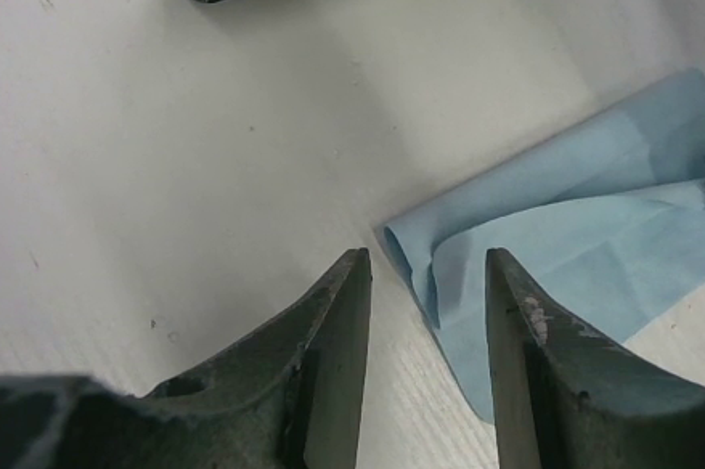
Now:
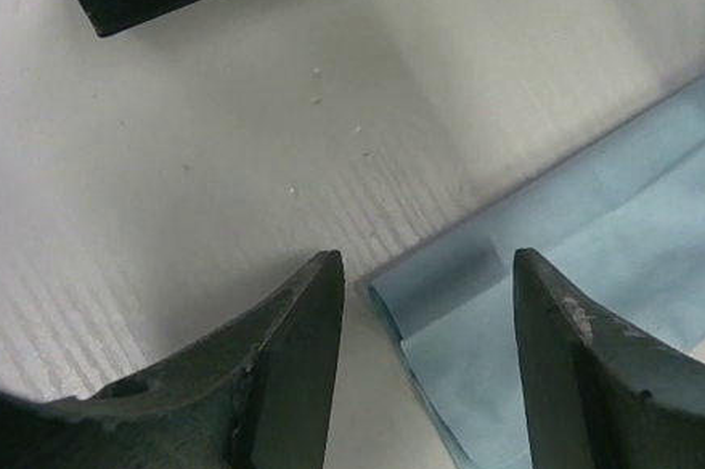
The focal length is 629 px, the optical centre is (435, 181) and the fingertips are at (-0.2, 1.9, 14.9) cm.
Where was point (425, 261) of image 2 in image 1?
[435, 210]
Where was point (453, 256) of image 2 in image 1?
[458, 207]
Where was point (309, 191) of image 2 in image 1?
[348, 154]
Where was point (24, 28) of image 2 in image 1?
[134, 15]
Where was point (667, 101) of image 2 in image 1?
[632, 99]
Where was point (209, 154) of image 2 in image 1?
[269, 121]
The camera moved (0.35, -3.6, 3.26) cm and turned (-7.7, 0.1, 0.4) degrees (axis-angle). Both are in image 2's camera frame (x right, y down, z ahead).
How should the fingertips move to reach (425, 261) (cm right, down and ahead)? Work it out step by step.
Match in image 1: (435, 210)
Lens distortion: small
Corrected for the turn = (435, 210) rotated by (7.7, -0.1, -0.4) degrees = (434, 125)
Disparity in y = 125 - 261 = -136 px
Pixels from centre = 125 - 181 = -56 px
Depth = (focal length · move down - pixels from centre · move ahead) / disparity = (629 · (-3.6) - (-56) · 3.26) / (-136) = (-2264.4 - (-182.56)) / (-136) = -2081.84 / (-136) = 15.3 cm
Right of the camera = (x - centre x) · depth / focal length = (425 - 435) · 15.3 / 629 = -0.2 cm
Down from the camera = (y - centre y) · depth / focal length = (261 - 181) · 15.3 / 629 = 1.9 cm
Offset = (right, down, depth) - fingertips = (-0.2, 1.9, 15.3) - (-0.2, 1.9, 14.9) = (0.0, 0.0, 0.4) cm
Would the fingertips close on that exact spot? yes
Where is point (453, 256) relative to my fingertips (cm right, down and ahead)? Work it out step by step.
Match in image 1: (458, 207)
Lens distortion: small
Corrected for the turn = (458, 207) rotated by (7.7, -0.1, -0.4) degrees = (457, 122)
Disparity in y = 122 - 256 = -134 px
Pixels from centre = 122 - 181 = -59 px
Depth = (focal length · move down - pixels from centre · move ahead) / disparity = (629 · (-3.6) - (-59) · 3.26) / (-134) = (-2264.4 - (-192.34)) / (-134) = -2072.06 / (-134) = 15.5 cm
Right of the camera = (x - centre x) · depth / focal length = (453 - 435) · 15.5 / 629 = 0.4 cm
Down from the camera = (y - centre y) · depth / focal length = (256 - 181) · 15.5 / 629 = 1.8 cm
Offset = (right, down, depth) - fingertips = (0.4, 1.8, 15.5) - (-0.2, 1.9, 14.9) = (0.6, -0.1, 0.6) cm
Would the fingertips close on that exact spot? yes
